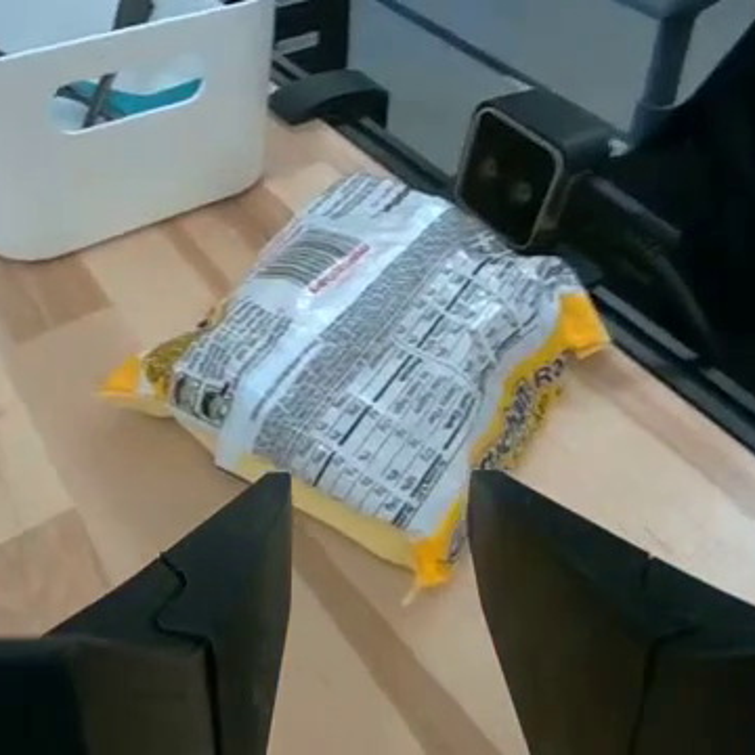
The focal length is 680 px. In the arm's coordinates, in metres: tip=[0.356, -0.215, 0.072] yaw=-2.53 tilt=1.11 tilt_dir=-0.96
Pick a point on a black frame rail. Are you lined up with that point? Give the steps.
Black frame rail: pixel (745, 399)
Going straight down, the gripper lands at: (372, 689)
Gap right in the image ≈ 0.133 m
Gap up in the image ≈ 0.096 m
Image right, in the arm's axes = (cos(yaw), sin(yaw)) = (cos(-2.53), sin(-2.53)) = (-0.819, -0.574)
Image up, in the arm's axes = (-sin(yaw), cos(yaw)) = (0.574, -0.819)
Move = gap right * image right + gap up * image up = 0.133 * (-0.819, -0.574) + 0.096 * (0.574, -0.819) = (-0.054, -0.155) m
New position = tip + move = (0.356, -0.215) + (-0.054, -0.155) = (0.302, -0.370) m
Length of the move = sqrt((-0.054)^2 + (-0.155)^2) = 0.164 m
Lined up (within 0.02 m)? 0.164 >= 0.02, so no
